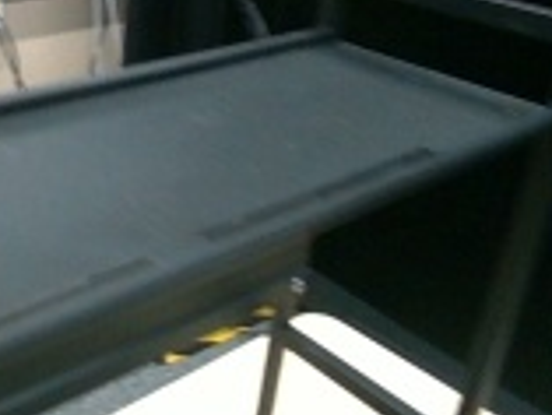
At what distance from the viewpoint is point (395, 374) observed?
2.279 feet

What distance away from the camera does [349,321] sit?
0.765 metres

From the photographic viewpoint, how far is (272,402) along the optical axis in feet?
1.769

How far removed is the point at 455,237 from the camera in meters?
1.212

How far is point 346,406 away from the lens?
0.622 metres

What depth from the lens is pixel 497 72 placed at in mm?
1129

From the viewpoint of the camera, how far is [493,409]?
681mm

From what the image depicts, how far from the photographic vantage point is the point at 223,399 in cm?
60.7

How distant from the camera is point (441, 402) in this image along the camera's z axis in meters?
0.673
